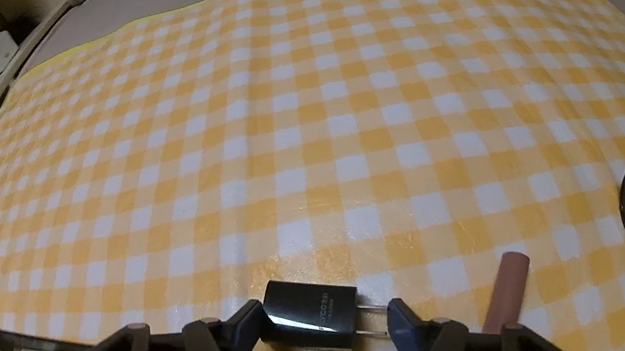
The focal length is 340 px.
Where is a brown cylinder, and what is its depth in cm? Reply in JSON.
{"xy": [508, 293], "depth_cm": 14.5}
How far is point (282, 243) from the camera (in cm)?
19.0
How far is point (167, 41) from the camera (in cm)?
32.8
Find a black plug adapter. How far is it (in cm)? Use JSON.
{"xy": [309, 315], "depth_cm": 13.4}
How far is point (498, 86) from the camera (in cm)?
21.5
